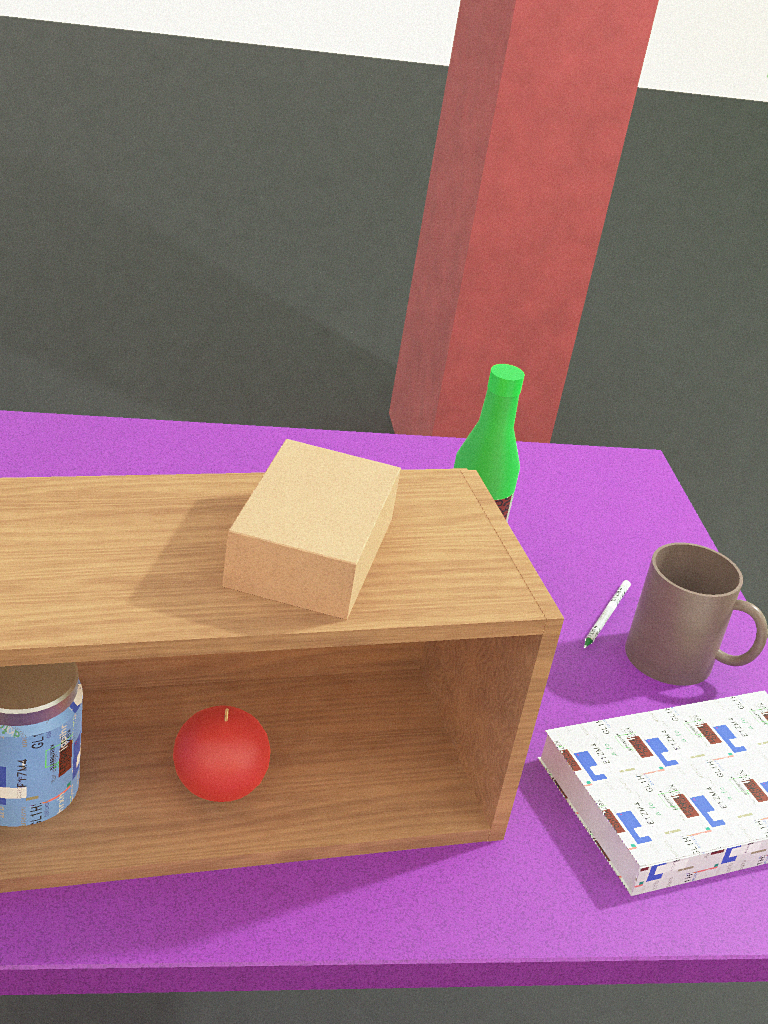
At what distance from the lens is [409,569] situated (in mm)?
1001

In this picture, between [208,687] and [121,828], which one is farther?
[208,687]

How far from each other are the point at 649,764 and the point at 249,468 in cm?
55.6

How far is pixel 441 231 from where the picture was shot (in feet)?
8.756

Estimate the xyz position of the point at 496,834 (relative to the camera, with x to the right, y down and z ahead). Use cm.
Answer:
(8.7, 24.8, 109.0)

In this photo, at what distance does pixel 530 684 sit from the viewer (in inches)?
39.64

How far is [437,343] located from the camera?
8.716ft

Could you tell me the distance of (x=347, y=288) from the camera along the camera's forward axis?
3.603m

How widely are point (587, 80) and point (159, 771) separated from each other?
1.615 meters

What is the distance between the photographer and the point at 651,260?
407.9 centimetres

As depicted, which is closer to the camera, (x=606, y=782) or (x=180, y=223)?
(x=606, y=782)

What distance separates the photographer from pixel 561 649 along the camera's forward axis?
1.311 m

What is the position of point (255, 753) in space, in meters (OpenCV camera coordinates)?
(-0.094, 0.177, 1.040)

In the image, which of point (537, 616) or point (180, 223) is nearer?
point (537, 616)

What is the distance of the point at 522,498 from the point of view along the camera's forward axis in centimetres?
152.5

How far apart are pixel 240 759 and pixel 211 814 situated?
56mm

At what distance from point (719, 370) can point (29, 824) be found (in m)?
2.798
